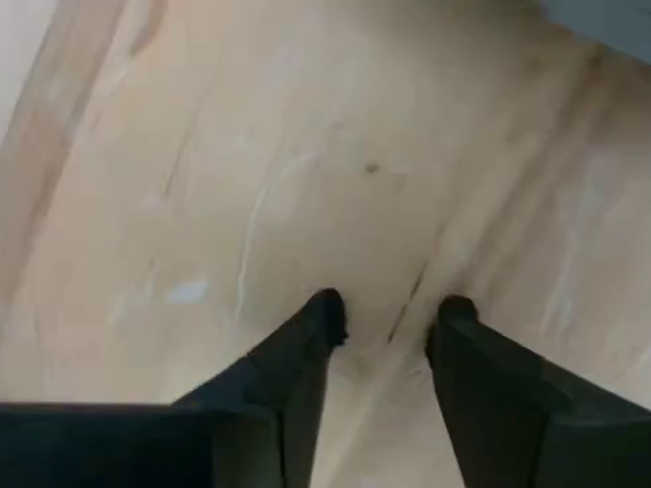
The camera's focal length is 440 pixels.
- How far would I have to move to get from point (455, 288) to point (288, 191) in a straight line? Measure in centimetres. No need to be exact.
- They're about 4 centimetres apart.
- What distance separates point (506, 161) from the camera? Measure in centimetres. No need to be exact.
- 8 centimetres, roughly.
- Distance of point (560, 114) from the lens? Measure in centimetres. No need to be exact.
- Depth: 8 centimetres.
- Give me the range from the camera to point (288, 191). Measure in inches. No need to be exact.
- I'd say 4 inches.
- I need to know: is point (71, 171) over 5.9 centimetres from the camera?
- Yes.
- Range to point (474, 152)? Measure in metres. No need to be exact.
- Around 0.08 metres.
